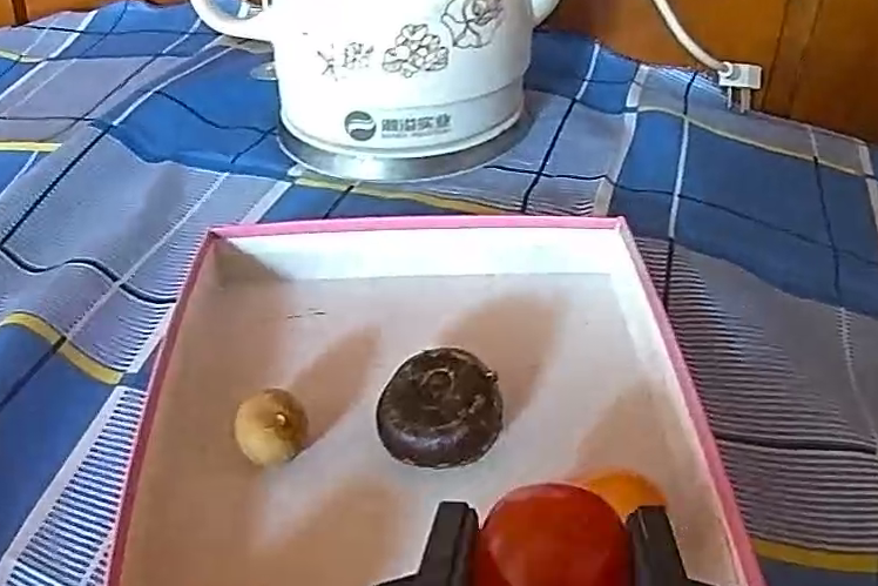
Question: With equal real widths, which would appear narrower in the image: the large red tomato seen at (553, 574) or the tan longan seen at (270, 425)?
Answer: the tan longan

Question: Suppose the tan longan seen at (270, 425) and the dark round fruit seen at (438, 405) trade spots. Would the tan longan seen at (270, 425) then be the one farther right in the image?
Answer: yes

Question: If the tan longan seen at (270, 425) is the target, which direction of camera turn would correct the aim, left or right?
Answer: left

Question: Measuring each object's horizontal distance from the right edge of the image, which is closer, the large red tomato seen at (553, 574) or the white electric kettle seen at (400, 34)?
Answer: the large red tomato

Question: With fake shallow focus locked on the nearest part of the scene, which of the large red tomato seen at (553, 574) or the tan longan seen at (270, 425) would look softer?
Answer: the tan longan

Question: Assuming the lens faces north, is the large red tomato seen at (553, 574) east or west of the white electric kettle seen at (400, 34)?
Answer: east

